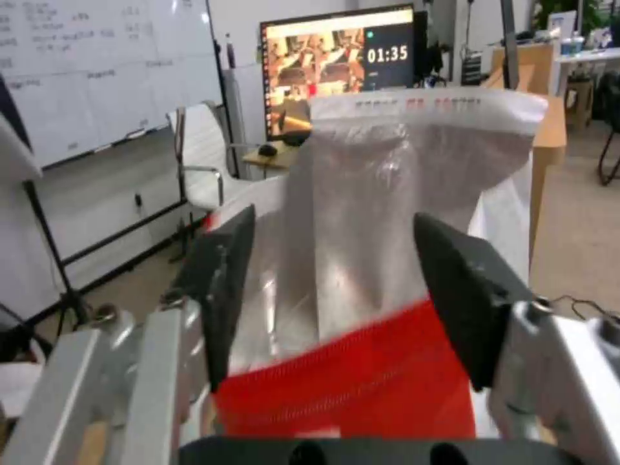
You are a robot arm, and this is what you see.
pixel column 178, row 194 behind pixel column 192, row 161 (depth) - 0.77 metres
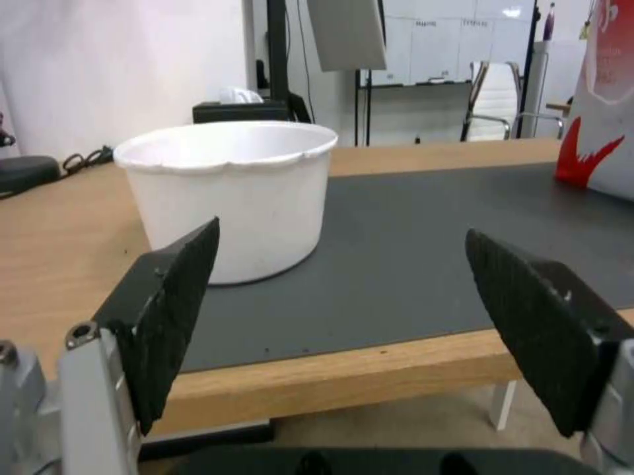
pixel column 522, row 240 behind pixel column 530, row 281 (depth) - 0.28 metres
